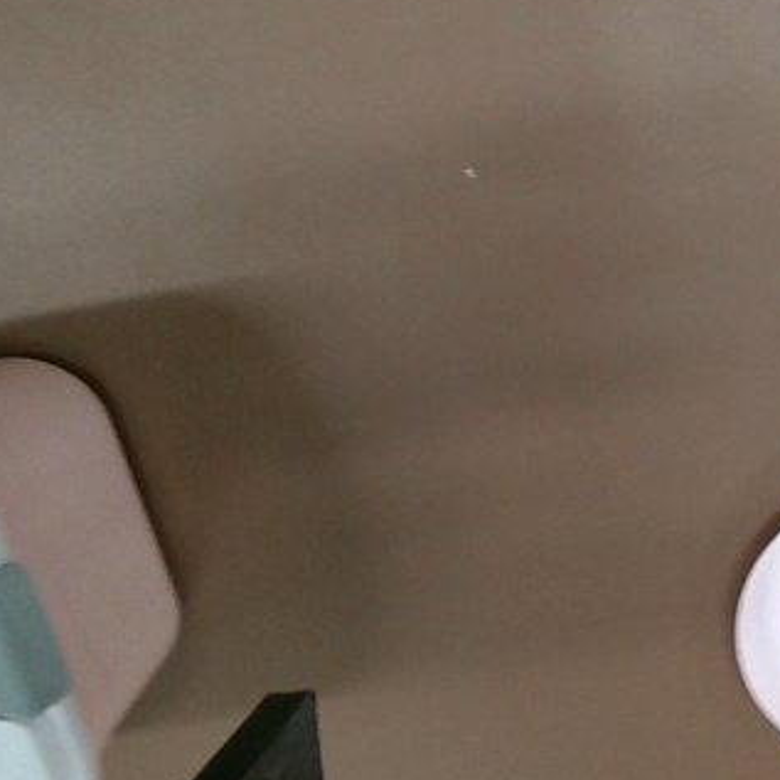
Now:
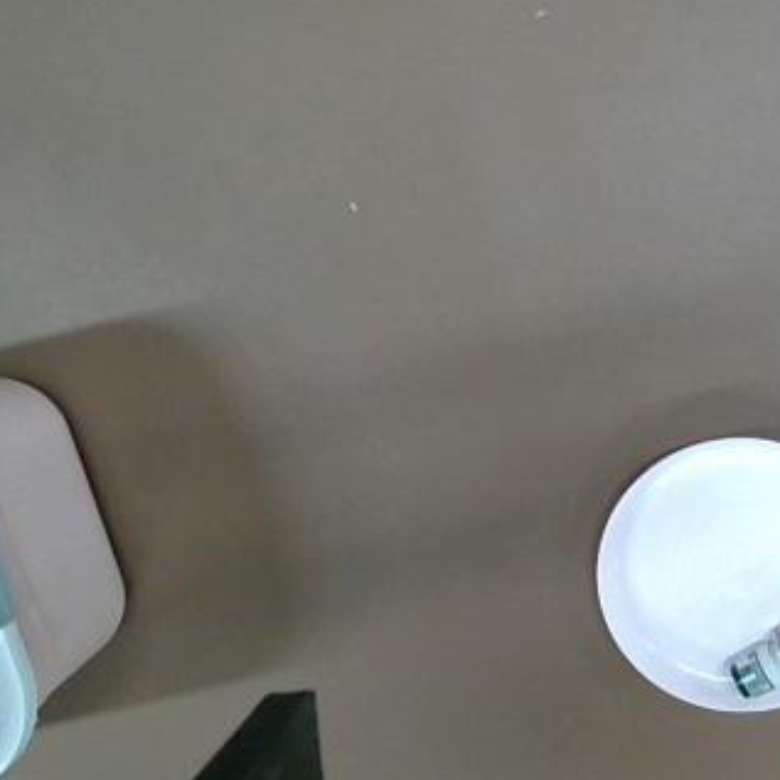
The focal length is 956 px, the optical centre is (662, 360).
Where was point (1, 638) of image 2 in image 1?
[55, 713]
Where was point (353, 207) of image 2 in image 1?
[468, 173]
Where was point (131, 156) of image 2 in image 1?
[186, 91]
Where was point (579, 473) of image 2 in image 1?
[721, 500]
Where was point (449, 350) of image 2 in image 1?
[576, 352]
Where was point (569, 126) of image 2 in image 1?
[748, 89]
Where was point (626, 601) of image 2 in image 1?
[764, 648]
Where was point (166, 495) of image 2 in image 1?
[226, 499]
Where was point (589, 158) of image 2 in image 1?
[769, 131]
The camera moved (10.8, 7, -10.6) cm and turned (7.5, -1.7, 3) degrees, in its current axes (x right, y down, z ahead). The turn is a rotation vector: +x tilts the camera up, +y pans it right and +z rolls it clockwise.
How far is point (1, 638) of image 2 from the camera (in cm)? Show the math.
Match in image 1: (55, 713)
Lens distortion: too large to triangulate
Depth by eye: about 49.3 cm
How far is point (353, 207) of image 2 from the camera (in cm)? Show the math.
Match in image 1: (468, 173)
Lens distortion: small
With the camera's turn undone = (468, 173) rotated by (-7.5, 1.7, -3) degrees = (494, 310)
Disparity in x = 494 - 353 = 141 px
Pixels from centre = 494 - 662 = -168 px
Depth = (focal length * move right - pixels from centre * move ahead) / disparity = (956 * 10.8 - (-168) * (-10.6)) / 141 = (10324.8 - 1780.8) / 141 = 8544 / 141 = 60.6 cm
